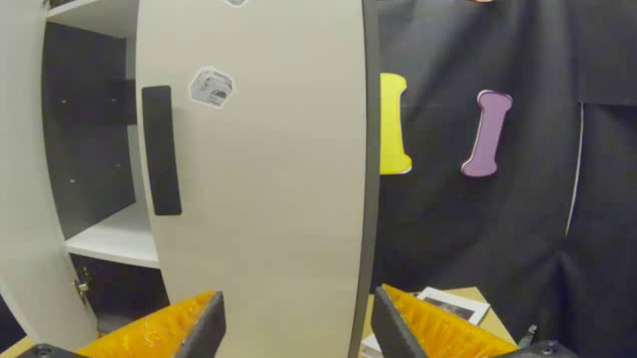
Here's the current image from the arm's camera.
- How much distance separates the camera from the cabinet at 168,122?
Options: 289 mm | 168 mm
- 289 mm
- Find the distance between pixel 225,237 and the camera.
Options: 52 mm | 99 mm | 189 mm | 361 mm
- 361 mm
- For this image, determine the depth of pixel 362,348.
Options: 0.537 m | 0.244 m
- 0.537 m
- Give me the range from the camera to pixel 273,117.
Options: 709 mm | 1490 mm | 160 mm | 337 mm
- 337 mm
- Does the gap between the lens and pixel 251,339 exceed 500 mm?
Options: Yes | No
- No
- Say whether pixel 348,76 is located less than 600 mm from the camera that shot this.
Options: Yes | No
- Yes
